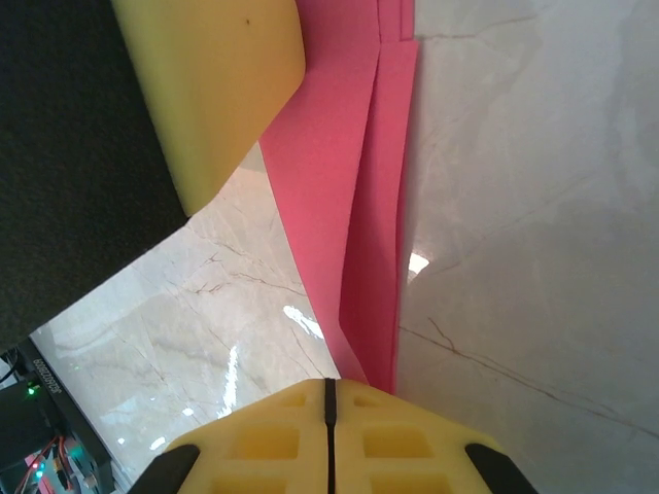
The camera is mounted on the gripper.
pre-approach gripper alignment for the folded strip ... right: 0.2 inches / up: 1.8 inches
camera-to-folded strip distance ... 3.1 inches
